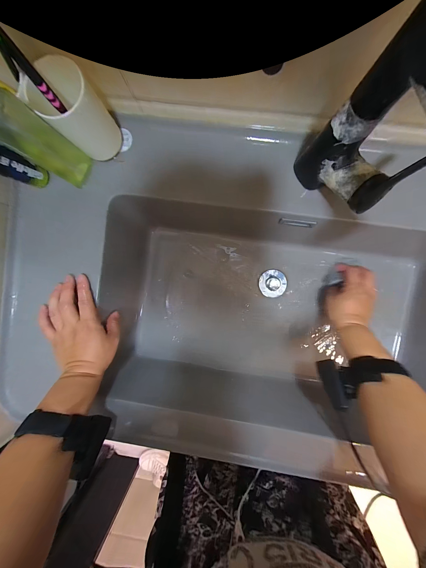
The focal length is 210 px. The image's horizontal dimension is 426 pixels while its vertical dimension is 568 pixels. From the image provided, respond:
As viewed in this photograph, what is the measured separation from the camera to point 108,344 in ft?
1.068

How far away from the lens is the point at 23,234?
13.37 inches

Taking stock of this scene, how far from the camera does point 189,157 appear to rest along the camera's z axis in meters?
0.318

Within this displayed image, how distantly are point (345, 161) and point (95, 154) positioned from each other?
0.323 m

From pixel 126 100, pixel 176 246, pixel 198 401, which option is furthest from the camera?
pixel 176 246

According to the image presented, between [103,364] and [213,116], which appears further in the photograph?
[103,364]

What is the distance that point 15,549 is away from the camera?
0.570ft

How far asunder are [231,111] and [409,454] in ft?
1.476

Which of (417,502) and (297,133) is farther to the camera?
(297,133)

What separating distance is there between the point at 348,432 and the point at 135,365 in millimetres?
360

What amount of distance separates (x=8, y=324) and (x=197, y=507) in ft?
1.321

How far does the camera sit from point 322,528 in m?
0.276

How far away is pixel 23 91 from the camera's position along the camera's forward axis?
0.720ft

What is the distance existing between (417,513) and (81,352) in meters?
0.412

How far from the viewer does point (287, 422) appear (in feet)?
1.288

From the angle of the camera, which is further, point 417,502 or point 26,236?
point 26,236

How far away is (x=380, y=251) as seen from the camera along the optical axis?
14.76 inches

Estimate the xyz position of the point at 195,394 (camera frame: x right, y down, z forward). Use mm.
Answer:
(-34, 215, 408)

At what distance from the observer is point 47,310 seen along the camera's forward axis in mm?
318

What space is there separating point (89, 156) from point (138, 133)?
77 millimetres

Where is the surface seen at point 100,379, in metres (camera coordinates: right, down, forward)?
(-0.164, 0.138, 0.305)

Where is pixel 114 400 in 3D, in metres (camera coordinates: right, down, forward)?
(-0.165, 0.196, 0.353)

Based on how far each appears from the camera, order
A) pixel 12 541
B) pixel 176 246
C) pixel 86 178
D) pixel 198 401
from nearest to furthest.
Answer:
pixel 12 541, pixel 86 178, pixel 198 401, pixel 176 246
